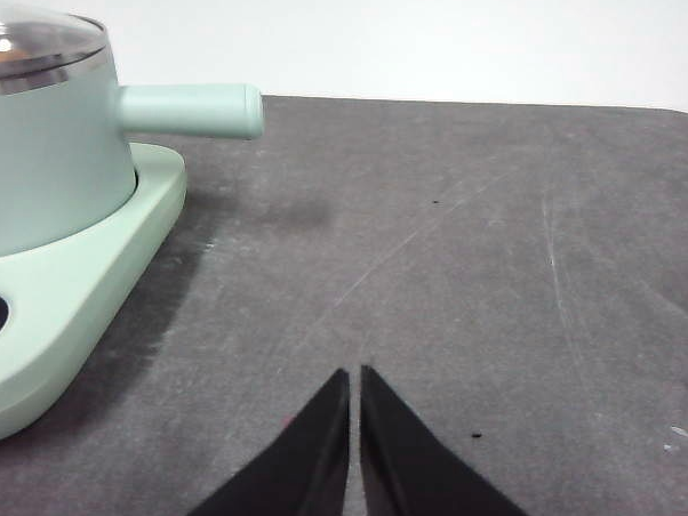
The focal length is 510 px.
- true distance point (x=628, y=19) to the steamer at pixel (x=47, y=150): 66 centimeters
- true distance point (x=329, y=288) to point (x=80, y=47): 19 centimeters
- true distance point (x=306, y=117) to point (x=632, y=235): 38 centimeters
- true distance point (x=486, y=282) to point (x=350, y=29): 43 centimeters
- nearer to lens (point (x=350, y=29) / the steamer at pixel (x=47, y=150)): The steamer at pixel (x=47, y=150)
- farther from camera (point (x=329, y=288) vs point (x=80, y=47)): Point (x=329, y=288)
- range to point (x=628, y=19): 63 centimeters
